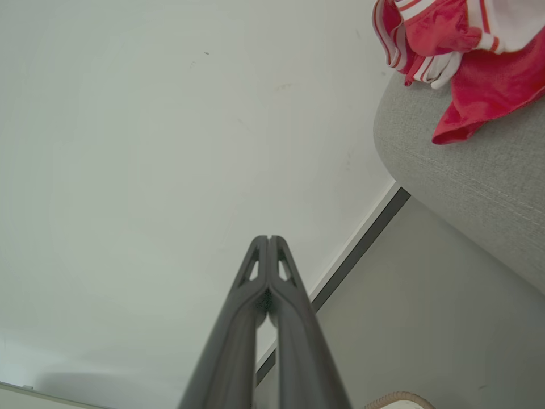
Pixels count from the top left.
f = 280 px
### What distance is the spot at <430, 304> from the camera at?
55.7cm.

### Which has the larger distance to the camera, the spot at <357, 235> or the spot at <531, 149>?
The spot at <357, 235>.

### Can you tell me which is farther away, the spot at <501, 286> or the spot at <146, 335>?
The spot at <146, 335>.

### Next, the distance between the spot at <146, 335> and the spot at <357, 235>.
72.2cm.

### Depth ordering question: the spot at <516, 20> in front of the spot at <457, 105> relative to the camera?
Yes.

### Judging from the image, how far is the spot at <501, 286> from the spot at <457, 105>?
40.1cm.

